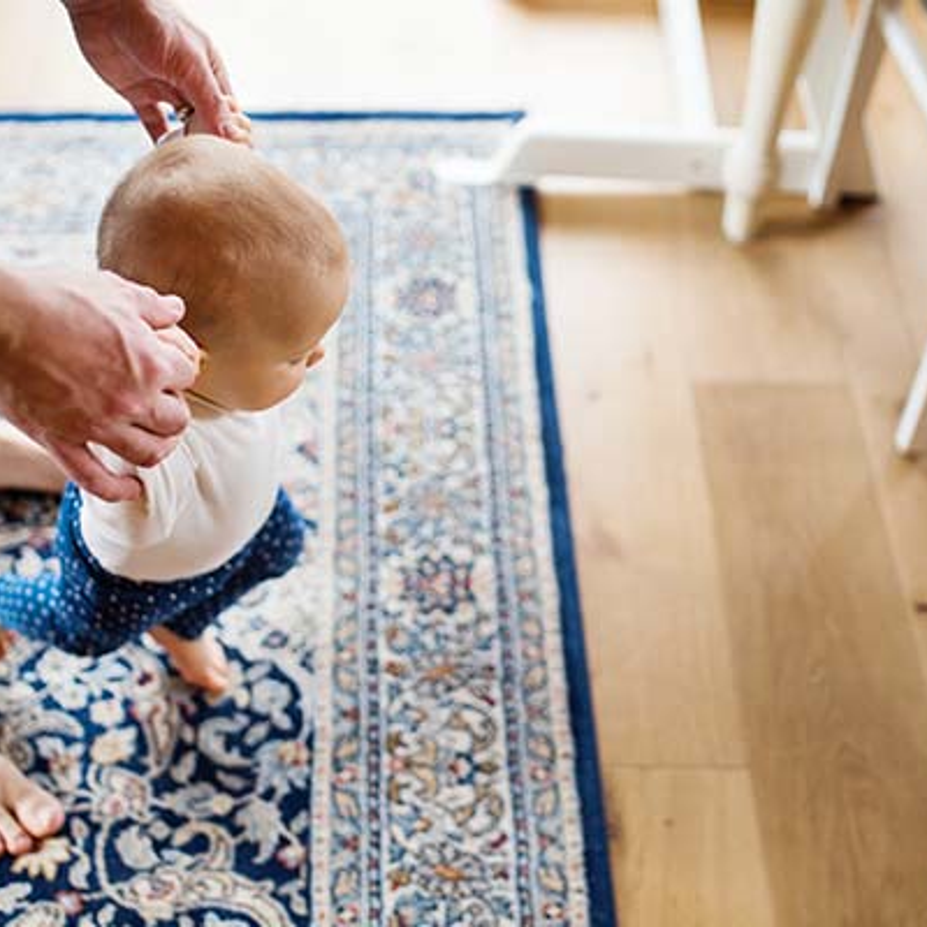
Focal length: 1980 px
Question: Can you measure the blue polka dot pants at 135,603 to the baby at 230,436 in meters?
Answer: ~0.20m

